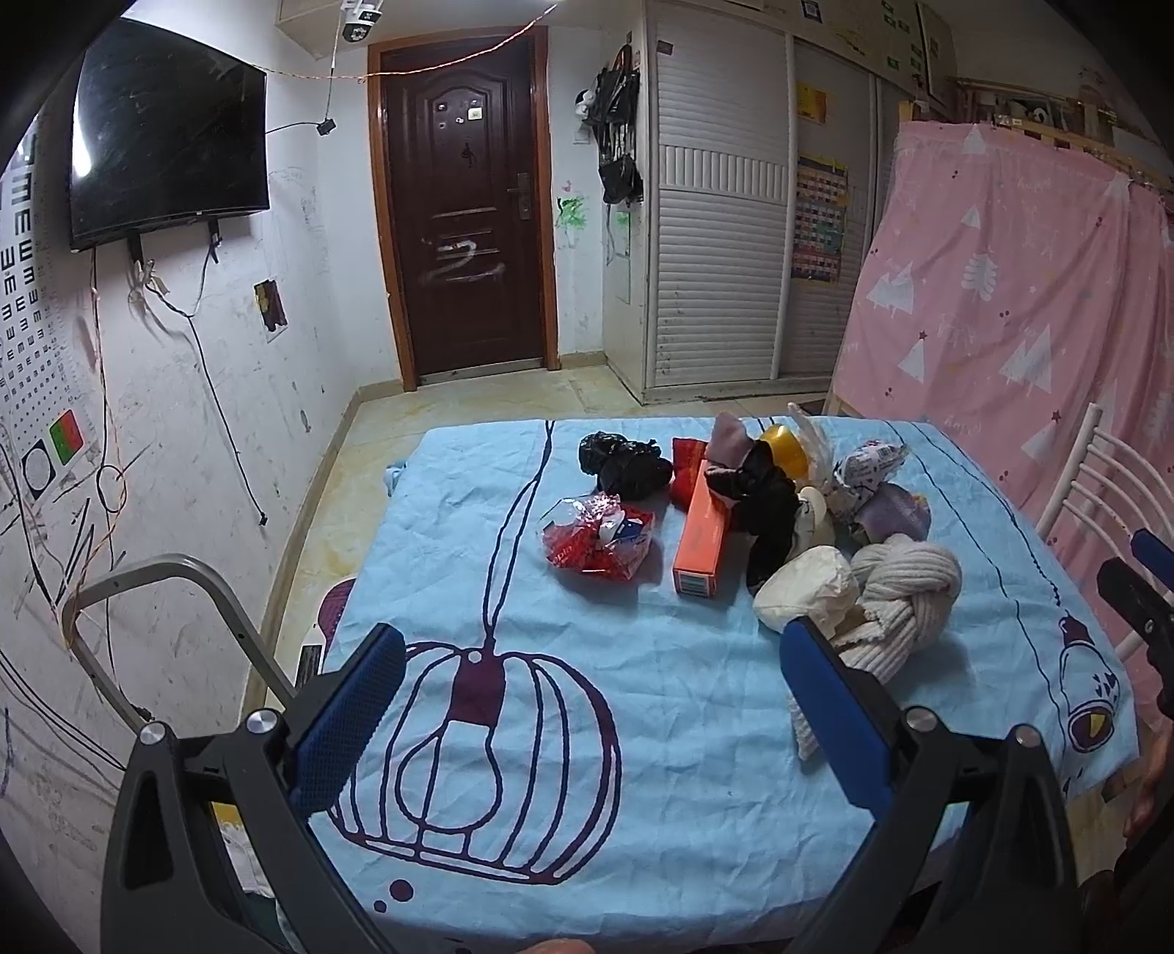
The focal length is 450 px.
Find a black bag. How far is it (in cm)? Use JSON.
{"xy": [624, 464], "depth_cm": 30.1}
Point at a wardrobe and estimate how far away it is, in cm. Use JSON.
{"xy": [723, 242], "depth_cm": 171.4}
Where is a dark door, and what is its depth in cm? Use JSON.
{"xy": [467, 242], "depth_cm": 202.6}
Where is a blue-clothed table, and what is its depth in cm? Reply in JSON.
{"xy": [514, 734], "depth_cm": 18.5}
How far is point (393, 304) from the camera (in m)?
2.053
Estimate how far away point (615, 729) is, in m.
0.188
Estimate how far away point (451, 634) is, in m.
0.229
